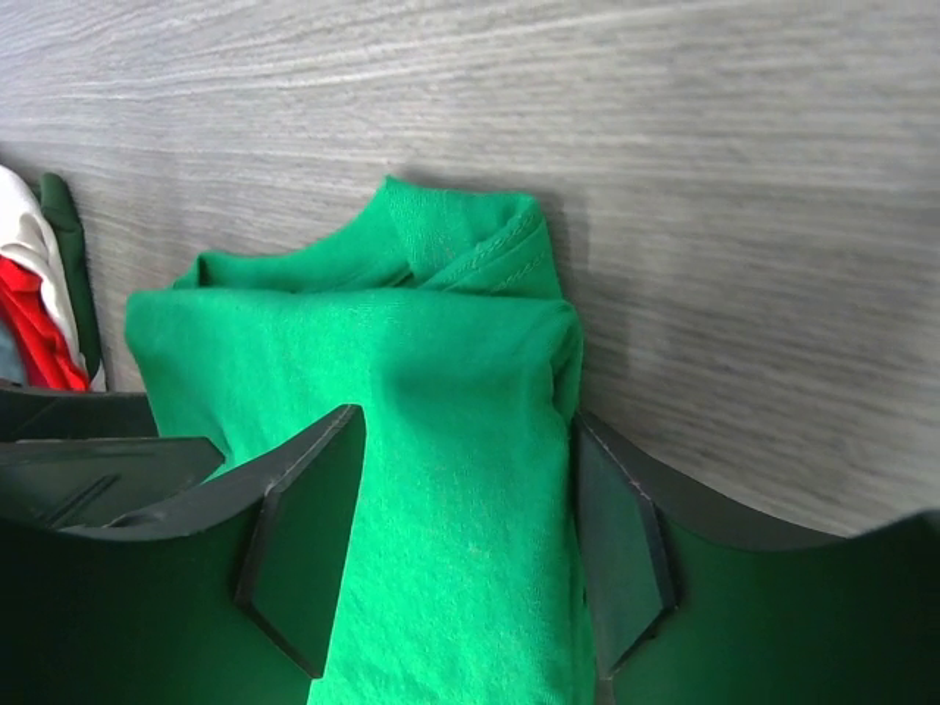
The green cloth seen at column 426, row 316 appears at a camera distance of 148 millimetres.
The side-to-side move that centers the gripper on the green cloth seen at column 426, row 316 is 9 millimetres to the left.
